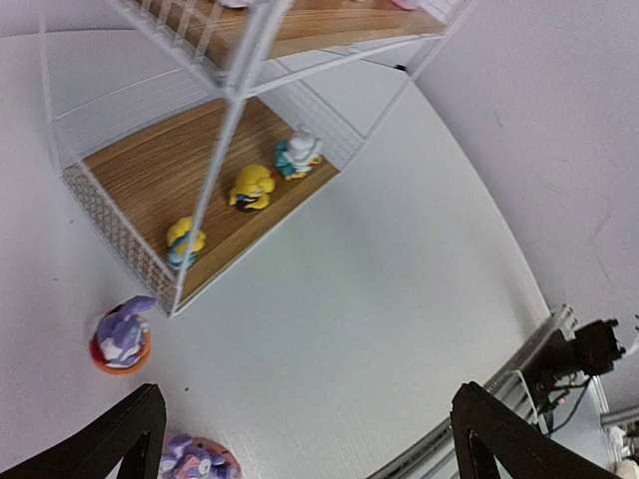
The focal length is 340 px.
Prompt: Estimate how far the purple bunny toy seen at x=121, y=331 sits to the left or right of the gripper tips. Measure in cm. Answer in JSON. Positive means right.
Response: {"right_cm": -12.0}

Prompt: Tell me the along-axis distance from the gripper's tips to the purple bunny toy seen at x=121, y=331. Measure in cm. Answer in JSON.
Response: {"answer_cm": 8.1}

